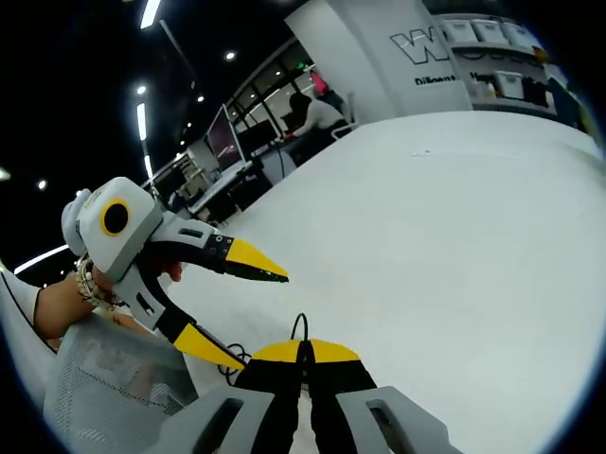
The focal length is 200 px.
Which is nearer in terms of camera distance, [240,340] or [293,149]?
[240,340]

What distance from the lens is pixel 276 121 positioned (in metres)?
3.491

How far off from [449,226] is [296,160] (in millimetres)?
2028

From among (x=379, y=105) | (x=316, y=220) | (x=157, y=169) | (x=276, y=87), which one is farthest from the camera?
(x=157, y=169)

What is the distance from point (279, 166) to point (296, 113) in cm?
67.6

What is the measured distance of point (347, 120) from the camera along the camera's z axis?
6.533 ft

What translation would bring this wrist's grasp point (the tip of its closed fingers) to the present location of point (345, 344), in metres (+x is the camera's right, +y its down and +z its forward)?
(0.030, 0.027, 0.028)

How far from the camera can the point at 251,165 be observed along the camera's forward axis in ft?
2.086

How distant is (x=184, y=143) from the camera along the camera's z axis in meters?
4.165

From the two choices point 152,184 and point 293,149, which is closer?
point 293,149

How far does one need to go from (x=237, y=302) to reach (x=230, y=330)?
49 mm

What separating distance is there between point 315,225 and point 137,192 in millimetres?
263

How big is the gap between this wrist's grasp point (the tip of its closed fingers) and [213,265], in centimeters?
8.7

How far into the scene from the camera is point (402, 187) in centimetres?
29.6

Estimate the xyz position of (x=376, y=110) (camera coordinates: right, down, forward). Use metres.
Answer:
(0.789, -1.465, 1.794)

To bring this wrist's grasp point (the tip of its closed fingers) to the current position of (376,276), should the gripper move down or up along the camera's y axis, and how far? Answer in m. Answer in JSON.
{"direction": "up", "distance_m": 0.025}

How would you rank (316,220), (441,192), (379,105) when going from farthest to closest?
(379,105), (316,220), (441,192)

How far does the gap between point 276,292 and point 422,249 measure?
0.593ft

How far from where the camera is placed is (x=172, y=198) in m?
3.123

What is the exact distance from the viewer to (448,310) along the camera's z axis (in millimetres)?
127

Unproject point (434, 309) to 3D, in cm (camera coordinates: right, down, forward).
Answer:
(10.7, 5.7, 13.5)

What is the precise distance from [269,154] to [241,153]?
1.576 meters

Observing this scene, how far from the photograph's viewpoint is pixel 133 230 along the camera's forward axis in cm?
11.3

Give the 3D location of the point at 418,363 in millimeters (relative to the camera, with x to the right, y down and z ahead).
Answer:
(82, 90, 109)

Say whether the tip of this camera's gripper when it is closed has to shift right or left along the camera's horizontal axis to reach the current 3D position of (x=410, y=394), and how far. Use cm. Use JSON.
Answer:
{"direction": "right", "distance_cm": 6.9}

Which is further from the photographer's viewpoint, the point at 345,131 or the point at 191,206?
the point at 345,131

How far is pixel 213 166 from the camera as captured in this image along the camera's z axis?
4.827 meters
